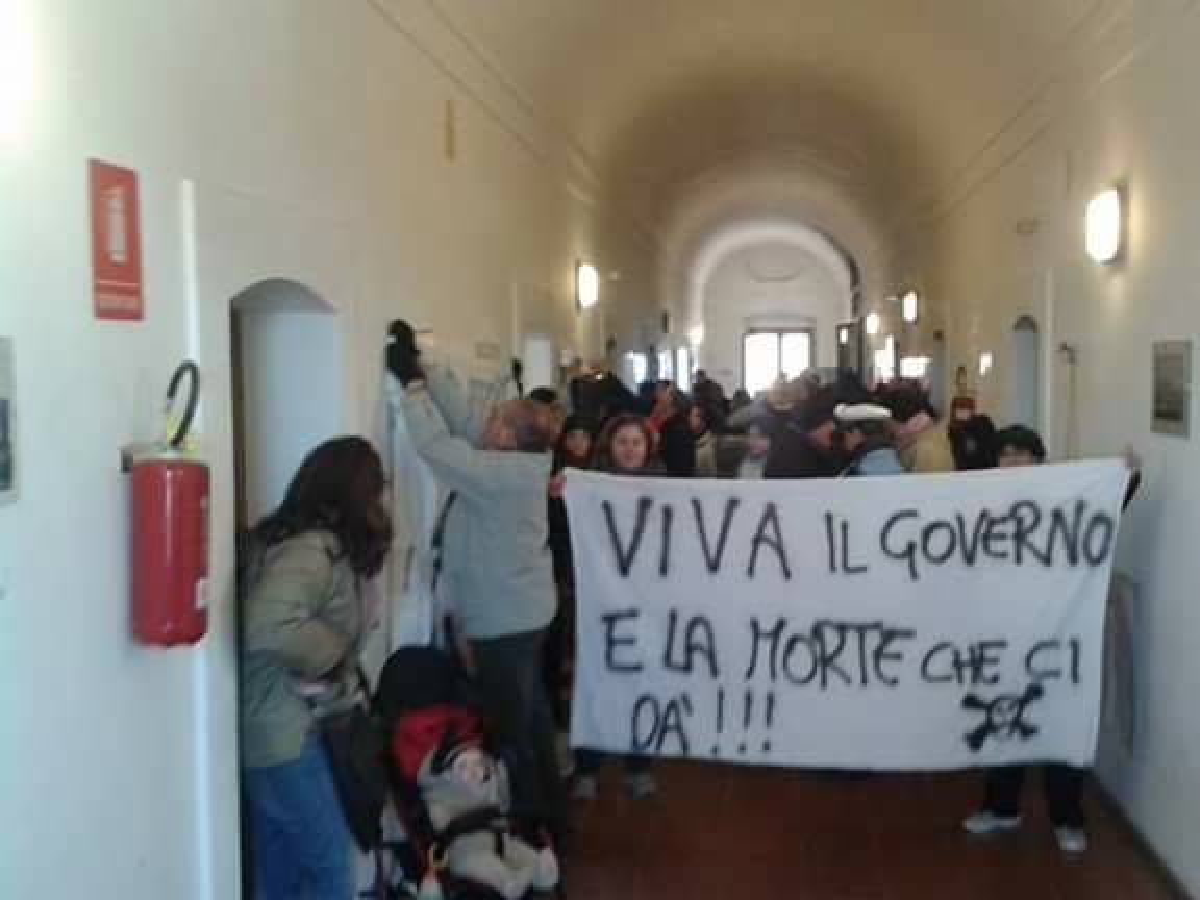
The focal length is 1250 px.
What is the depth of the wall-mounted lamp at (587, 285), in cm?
880.5
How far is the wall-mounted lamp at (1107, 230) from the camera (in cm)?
525.8
